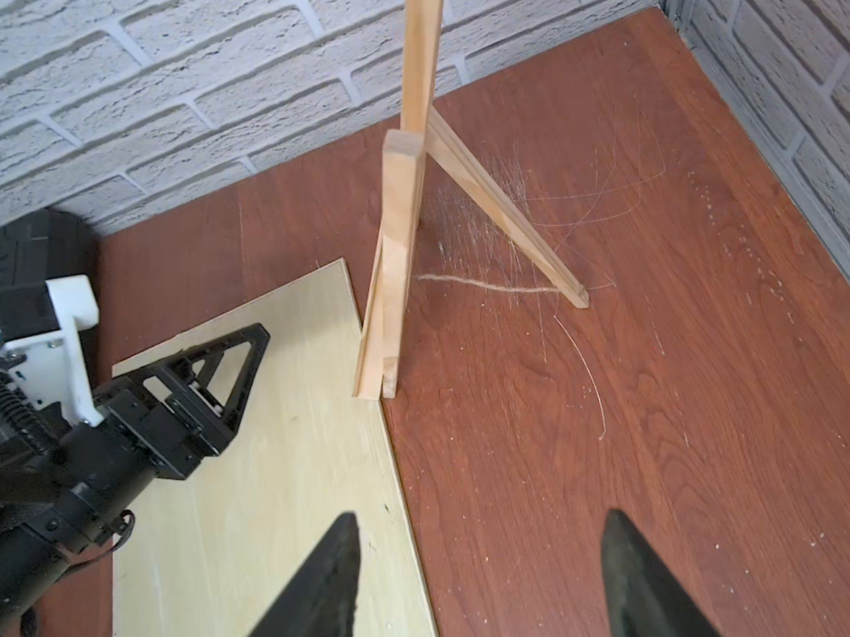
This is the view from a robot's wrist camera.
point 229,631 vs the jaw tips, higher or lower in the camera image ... Lower
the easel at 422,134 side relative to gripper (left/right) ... Left
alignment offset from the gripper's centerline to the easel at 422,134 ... 3.1 cm to the left / 5.0 cm up
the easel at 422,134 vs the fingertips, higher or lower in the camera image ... Higher
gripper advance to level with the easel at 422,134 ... 15.4 cm
